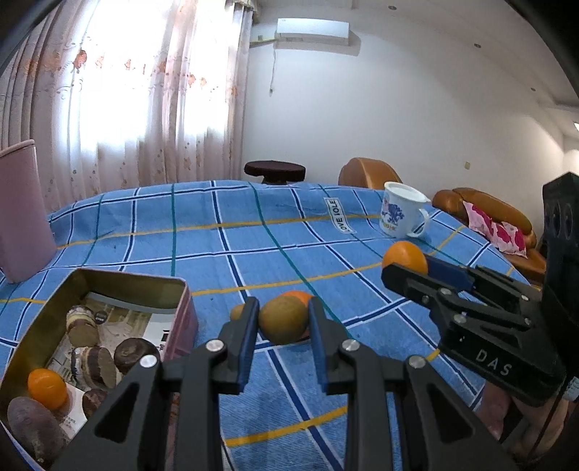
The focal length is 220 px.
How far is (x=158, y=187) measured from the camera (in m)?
0.364

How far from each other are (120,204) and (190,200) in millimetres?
139

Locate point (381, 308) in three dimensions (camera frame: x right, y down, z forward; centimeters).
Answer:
(11.3, 6.9, 23.0)

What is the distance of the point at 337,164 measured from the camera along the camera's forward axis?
2324mm

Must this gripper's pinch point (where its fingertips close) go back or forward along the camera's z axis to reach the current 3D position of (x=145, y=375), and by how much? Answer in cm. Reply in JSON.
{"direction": "back", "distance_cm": 7.5}

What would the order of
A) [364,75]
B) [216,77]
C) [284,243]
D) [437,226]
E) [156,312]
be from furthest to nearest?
[364,75] → [216,77] → [437,226] → [284,243] → [156,312]

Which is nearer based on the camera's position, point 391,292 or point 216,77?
point 391,292

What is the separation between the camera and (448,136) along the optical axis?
1842mm

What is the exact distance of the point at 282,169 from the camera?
6.465 ft

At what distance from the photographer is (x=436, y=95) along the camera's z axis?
165.4 cm

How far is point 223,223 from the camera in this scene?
0.364 meters

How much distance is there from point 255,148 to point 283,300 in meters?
2.579

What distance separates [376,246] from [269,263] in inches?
7.89

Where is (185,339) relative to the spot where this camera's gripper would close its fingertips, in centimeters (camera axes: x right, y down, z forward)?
(-7.6, 3.6, 1.9)

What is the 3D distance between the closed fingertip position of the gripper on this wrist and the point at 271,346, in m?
0.072

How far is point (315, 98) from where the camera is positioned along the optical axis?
6.630 feet

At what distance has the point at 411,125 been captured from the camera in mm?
1921

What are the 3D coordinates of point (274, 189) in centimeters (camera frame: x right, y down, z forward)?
(-1.7, -11.2, 41.3)

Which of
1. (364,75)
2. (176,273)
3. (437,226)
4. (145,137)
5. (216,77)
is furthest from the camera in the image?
(364,75)

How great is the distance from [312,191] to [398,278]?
34.2 centimetres

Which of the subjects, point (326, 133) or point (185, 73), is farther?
point (326, 133)

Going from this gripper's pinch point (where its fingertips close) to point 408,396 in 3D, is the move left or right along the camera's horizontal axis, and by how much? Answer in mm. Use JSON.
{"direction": "right", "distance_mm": 42}

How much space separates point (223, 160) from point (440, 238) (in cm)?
203.1

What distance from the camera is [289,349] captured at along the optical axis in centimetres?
17.9

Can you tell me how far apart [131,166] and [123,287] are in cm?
117.7

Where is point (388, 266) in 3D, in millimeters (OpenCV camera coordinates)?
(70, 12, 135)
